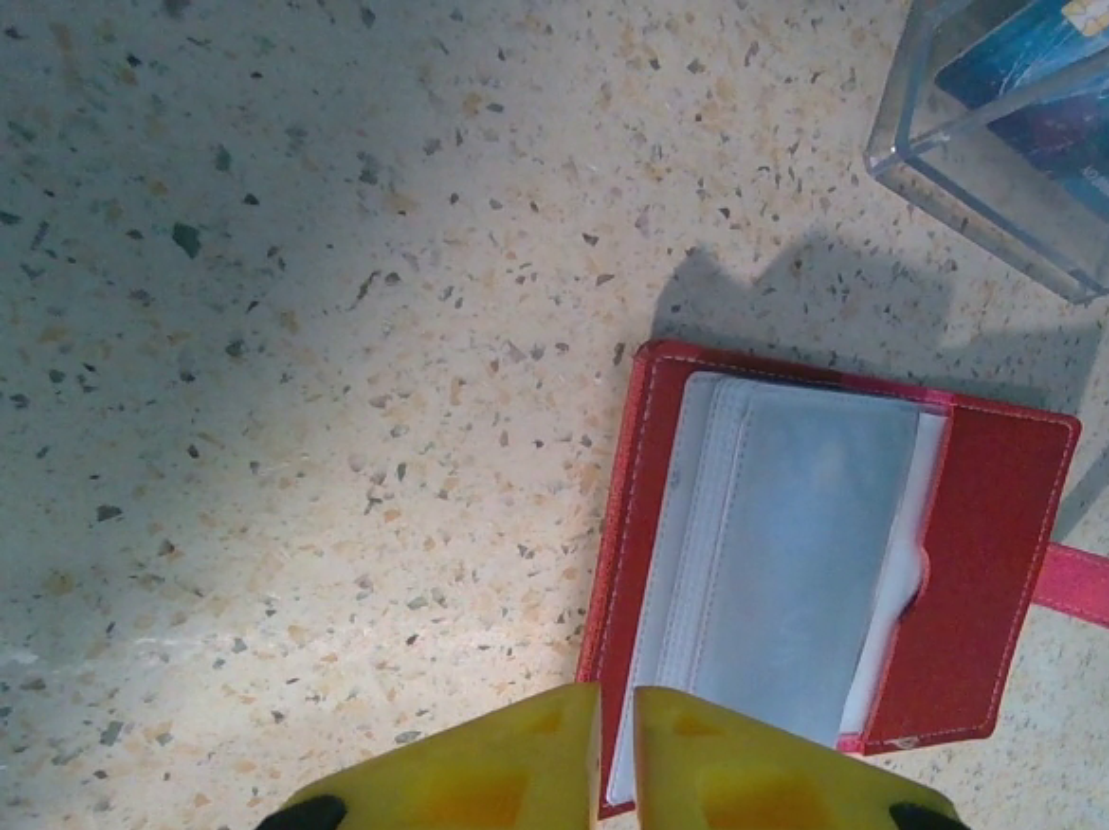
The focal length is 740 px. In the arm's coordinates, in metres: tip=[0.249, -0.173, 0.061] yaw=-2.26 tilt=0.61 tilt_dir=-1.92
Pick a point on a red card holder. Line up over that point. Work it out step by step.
Red card holder: pixel (1005, 455)
Where the gripper would land: (461, 576)
Offset right in the picture ≈ 0.156 m
Offset up in the picture ≈ 0.001 m
Picture right, in the arm's axes = (cos(yaw), sin(yaw)) = (cos(-2.26), sin(-2.26)) = (-0.636, -0.772)
Picture up, in the arm's axes = (-sin(yaw), cos(yaw)) = (0.772, -0.636)
Move = offset right * picture right + offset up * picture up = 0.156 * (-0.636, -0.772) + 0.001 * (0.772, -0.636) = (-0.098, -0.121) m
New position = tip + move = (0.249, -0.173) + (-0.098, -0.121) = (0.151, -0.294) m
Distance to move = sqrt((-0.098)^2 + (-0.121)^2) = 0.156 m
Lined up before the move (within 0.02 m)? 0.156 >= 0.02, so no
